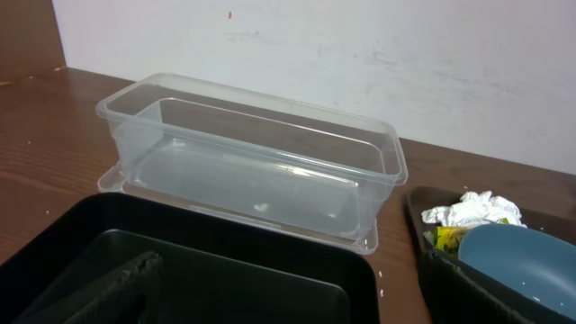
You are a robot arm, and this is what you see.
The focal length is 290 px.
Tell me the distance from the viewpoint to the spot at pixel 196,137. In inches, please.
~11.2 inches
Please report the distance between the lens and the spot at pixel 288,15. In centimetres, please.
~52.3 centimetres
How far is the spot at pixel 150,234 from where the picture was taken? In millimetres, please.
~288 millimetres
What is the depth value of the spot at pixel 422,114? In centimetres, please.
~58.5 centimetres
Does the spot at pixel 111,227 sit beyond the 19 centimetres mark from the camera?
Yes
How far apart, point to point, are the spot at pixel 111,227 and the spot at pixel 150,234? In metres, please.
~0.039 metres
